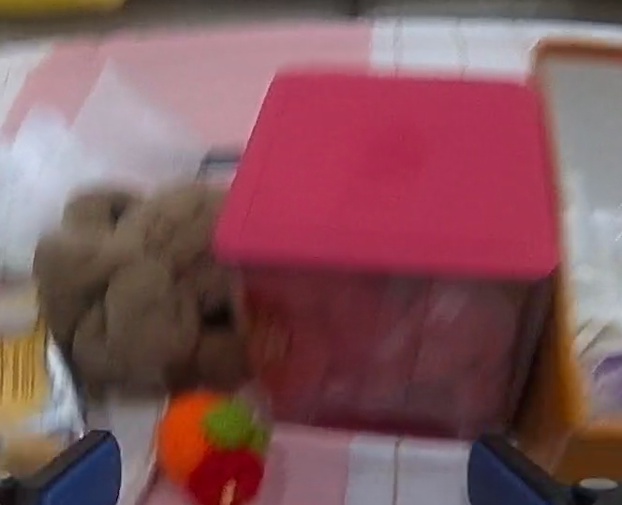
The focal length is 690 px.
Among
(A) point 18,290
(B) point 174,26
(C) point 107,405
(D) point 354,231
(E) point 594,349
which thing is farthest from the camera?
(B) point 174,26

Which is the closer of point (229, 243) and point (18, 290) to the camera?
point (229, 243)

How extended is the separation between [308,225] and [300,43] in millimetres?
343

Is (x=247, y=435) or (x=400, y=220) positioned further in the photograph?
(x=247, y=435)

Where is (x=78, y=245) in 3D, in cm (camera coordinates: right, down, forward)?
(-9.9, -0.3, 28.9)

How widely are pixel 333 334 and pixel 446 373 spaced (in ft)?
0.156

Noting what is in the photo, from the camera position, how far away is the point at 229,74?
1.713 feet

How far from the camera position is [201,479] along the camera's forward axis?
0.875ft

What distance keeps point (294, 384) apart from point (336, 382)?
0.060 feet

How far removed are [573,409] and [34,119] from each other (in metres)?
0.329

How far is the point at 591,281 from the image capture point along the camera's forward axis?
0.953 feet

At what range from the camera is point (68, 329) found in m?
0.294

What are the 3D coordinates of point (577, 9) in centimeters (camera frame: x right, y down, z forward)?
(24.0, -22.0, 57.7)

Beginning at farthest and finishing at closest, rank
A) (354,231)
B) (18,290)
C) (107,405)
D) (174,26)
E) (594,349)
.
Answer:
(174,26)
(18,290)
(107,405)
(594,349)
(354,231)

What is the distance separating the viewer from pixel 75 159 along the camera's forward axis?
38.4 cm

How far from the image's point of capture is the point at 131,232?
306 mm

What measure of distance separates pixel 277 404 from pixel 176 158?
0.622ft

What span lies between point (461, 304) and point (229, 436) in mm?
104

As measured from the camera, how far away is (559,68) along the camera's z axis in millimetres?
316

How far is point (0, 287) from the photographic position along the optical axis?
14.44 inches

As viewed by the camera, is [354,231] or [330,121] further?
[330,121]

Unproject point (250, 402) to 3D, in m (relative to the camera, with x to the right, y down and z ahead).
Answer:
(-0.028, 0.070, 0.326)

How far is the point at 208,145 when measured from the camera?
0.463 meters
